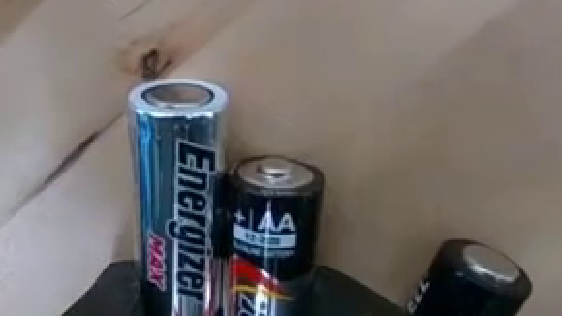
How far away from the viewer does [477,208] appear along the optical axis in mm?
98

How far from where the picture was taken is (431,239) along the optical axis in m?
0.100

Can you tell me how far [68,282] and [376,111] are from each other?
0.055 meters

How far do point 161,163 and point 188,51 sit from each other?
17 millimetres

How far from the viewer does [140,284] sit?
0.298 feet

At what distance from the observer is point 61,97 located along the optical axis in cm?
8.5

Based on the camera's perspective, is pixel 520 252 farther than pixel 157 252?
Yes

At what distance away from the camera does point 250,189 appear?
0.079m

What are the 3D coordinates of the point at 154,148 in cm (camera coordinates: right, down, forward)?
(-1.6, -0.1, 7.6)

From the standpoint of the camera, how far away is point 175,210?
0.259ft

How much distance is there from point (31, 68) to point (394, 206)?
0.184 feet

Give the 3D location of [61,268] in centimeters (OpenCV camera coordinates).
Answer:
(-3.6, 1.8, 9.8)

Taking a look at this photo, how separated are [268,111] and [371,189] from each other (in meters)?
0.020

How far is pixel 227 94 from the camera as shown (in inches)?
3.41

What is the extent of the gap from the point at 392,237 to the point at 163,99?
0.042 m

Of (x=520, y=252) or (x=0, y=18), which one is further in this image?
(x=520, y=252)

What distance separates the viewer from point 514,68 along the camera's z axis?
0.089 m

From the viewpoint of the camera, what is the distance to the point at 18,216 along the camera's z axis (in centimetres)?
9.3

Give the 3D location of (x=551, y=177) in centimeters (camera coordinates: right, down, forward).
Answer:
(3.8, 0.3, 9.7)
